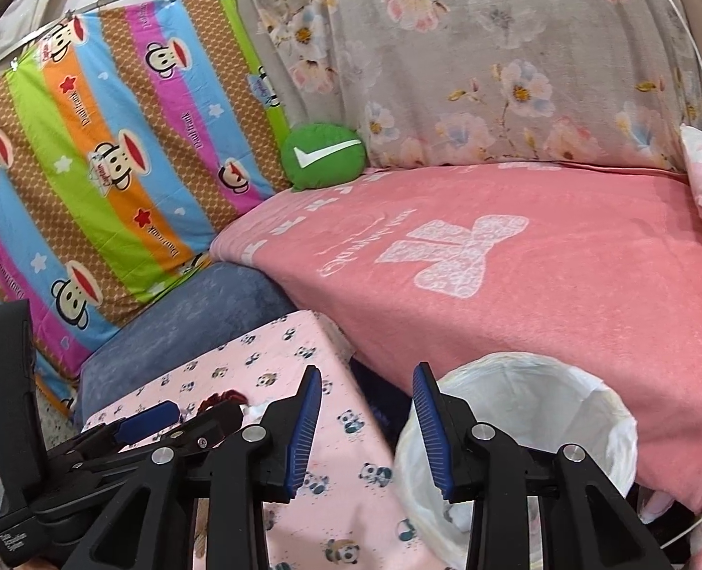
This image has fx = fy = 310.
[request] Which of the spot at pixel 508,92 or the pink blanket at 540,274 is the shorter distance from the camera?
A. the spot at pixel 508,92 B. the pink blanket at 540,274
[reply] B.
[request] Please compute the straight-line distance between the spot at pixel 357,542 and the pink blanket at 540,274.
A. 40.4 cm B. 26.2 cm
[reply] A.
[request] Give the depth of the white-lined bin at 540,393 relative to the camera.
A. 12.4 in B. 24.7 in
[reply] A.
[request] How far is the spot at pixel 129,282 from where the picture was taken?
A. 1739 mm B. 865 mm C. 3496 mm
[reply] B.
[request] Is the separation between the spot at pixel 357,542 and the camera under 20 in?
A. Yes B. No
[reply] A.
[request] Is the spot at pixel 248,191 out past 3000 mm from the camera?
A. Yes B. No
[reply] B.
